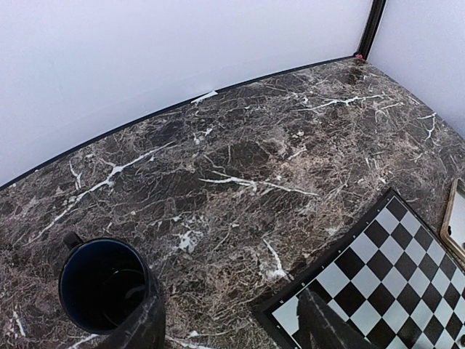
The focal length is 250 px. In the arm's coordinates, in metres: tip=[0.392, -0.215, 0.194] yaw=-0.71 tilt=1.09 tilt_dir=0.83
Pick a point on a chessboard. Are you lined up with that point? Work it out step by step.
Chessboard: at (389, 279)
Where the gripper would land if lowered vertically: (223, 330)
Offset right in the image ≈ 0.206 m
Offset up in the image ≈ 0.036 m
Image right, in the arm's axes = (cos(yaw), sin(yaw)) = (cos(-0.71), sin(-0.71)) = (0.758, -0.652)
Image up, in the arm's axes = (-sin(yaw), cos(yaw)) = (0.652, 0.758)
Move = offset right * image right + offset up * image up = 0.206 * (0.758, -0.652) + 0.036 * (0.652, 0.758) = (0.180, -0.107) m
Target = tip + move = (0.392, -0.215) + (0.180, -0.107) = (0.572, -0.322) m
Length of the move = sqrt(0.180^2 + (-0.107)^2) = 0.209 m
Lined up (within 0.02 m)? 0.209 >= 0.02, so no
